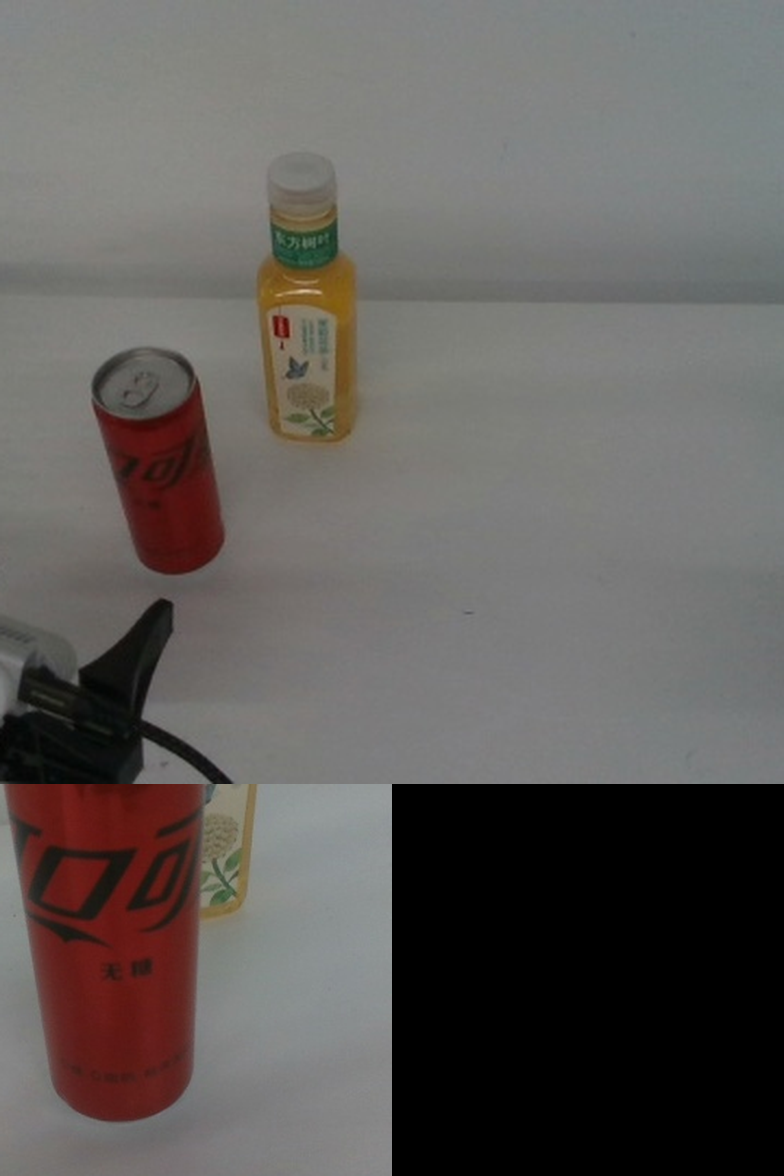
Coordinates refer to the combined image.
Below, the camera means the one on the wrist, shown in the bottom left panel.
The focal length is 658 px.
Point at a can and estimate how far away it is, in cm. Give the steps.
Pixel: (104, 909)
Edge pixels: (25, 909), (198, 895)
Apparent size = √((198 − 25)² + (909 − 895)²) = 174 px
Physical size ≈ 5.4 cm
Depth = focal length × physical size / apparent size = 658 × 5.4 / 174 = 20.4 cm
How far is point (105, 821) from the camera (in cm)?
17.3
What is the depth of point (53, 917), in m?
0.20
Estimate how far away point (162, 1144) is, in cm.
25.3
